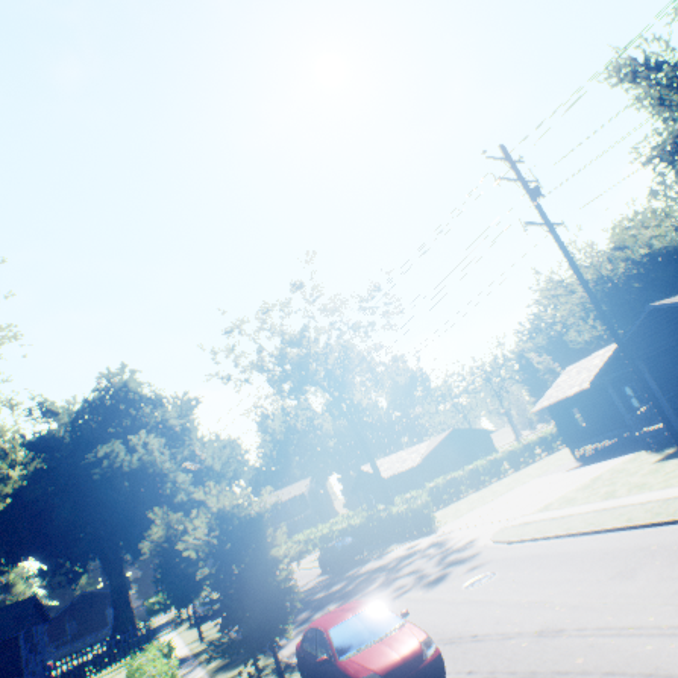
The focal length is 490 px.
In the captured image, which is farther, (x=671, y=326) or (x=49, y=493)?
(x=49, y=493)

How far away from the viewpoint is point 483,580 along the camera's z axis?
51.2ft

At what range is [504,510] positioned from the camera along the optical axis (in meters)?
27.5

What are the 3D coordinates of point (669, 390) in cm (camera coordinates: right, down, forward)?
(2056, 313, 2865)

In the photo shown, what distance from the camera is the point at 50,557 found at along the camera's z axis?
46.3m

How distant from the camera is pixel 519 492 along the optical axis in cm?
3220

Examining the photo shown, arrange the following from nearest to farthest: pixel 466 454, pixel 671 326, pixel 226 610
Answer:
1. pixel 226 610
2. pixel 671 326
3. pixel 466 454

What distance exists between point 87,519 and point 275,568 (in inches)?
1755

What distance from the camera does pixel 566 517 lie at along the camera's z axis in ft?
60.1

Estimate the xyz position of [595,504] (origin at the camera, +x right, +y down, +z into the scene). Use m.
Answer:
(9.99, 6.34, 18.43)

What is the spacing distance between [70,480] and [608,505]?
47110 millimetres

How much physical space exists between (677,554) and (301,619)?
16.9 meters

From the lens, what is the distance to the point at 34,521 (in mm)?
46468

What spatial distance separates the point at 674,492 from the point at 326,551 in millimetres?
25584

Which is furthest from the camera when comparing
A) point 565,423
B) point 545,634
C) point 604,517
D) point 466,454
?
point 466,454

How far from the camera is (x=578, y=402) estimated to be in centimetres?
3495

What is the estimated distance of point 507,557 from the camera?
17.0m

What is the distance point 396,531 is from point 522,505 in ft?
42.5

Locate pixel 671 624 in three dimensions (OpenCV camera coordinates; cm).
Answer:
(557, 472, 795)

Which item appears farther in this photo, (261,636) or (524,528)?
(524,528)

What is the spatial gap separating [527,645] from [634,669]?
277 cm

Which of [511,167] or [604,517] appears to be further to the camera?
[604,517]

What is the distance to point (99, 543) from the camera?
47.4 metres
